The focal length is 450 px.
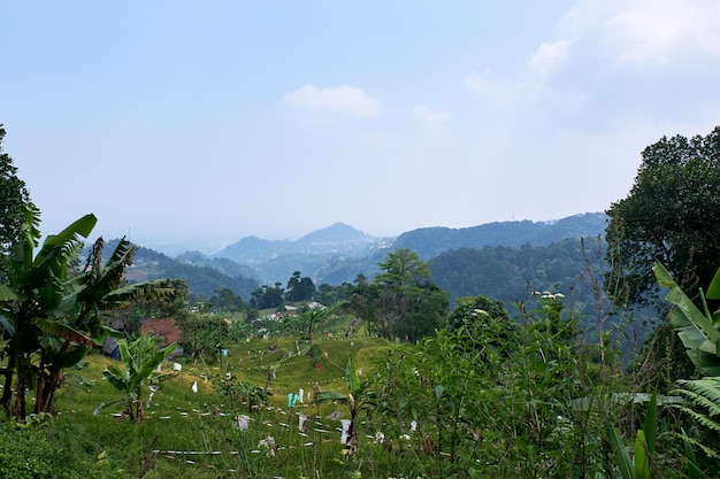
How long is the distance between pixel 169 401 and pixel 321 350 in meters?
23.3

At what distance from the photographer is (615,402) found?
257cm

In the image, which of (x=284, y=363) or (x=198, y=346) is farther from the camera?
(x=284, y=363)

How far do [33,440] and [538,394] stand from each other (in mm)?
5612

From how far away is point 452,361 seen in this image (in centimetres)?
307

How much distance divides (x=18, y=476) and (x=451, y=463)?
4.35m

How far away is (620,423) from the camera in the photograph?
91.1 inches

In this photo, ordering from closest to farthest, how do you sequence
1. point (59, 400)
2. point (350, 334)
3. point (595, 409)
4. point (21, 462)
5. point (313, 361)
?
point (595, 409), point (21, 462), point (59, 400), point (313, 361), point (350, 334)

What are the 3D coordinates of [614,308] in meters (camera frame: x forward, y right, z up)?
(2.64, 1.50, -0.41)

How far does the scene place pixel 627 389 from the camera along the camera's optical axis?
2662mm

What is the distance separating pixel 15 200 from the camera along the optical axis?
10930 millimetres

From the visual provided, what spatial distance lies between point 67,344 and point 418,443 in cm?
636

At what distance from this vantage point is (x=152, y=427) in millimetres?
8242

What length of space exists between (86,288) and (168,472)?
3.11 meters

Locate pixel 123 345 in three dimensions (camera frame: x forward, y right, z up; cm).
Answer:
(929, -490, -219)

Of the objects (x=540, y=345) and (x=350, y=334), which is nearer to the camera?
(x=540, y=345)

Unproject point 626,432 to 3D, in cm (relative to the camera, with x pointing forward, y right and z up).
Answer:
(296, 176, -127)

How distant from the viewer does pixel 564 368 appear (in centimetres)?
256

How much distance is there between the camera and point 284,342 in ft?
143

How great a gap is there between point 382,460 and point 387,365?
8.96 feet

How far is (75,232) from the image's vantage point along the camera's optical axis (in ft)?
22.5

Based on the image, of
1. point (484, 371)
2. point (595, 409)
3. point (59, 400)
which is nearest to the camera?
point (595, 409)

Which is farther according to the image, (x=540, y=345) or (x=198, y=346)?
(x=198, y=346)
